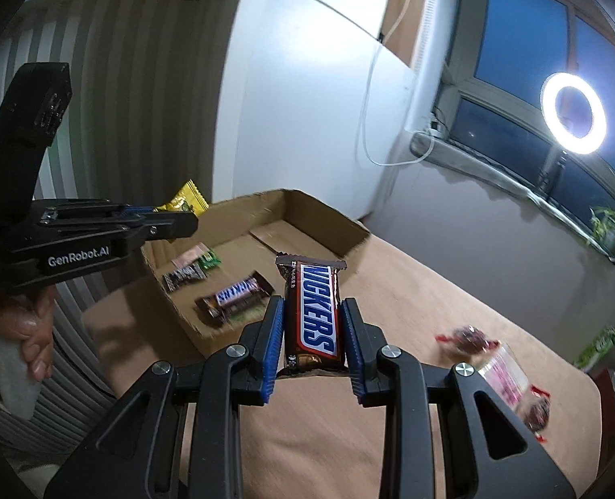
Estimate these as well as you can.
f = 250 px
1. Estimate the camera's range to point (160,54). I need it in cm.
22.4 cm
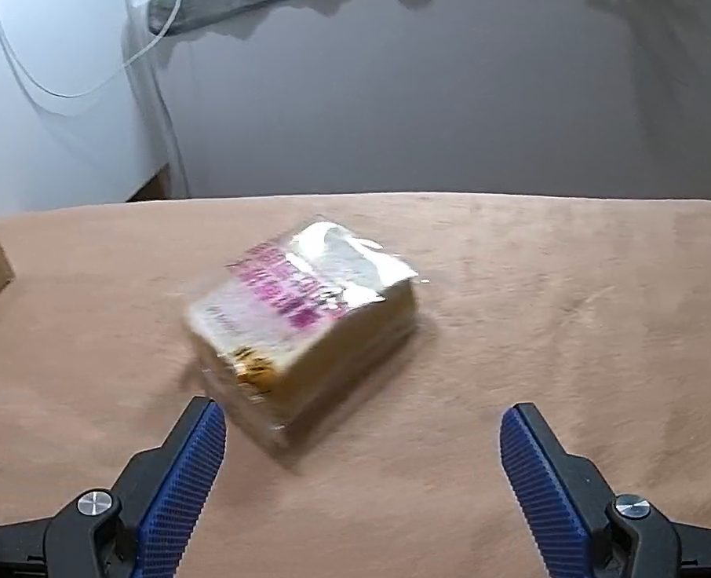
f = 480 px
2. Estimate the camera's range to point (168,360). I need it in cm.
25.3 cm
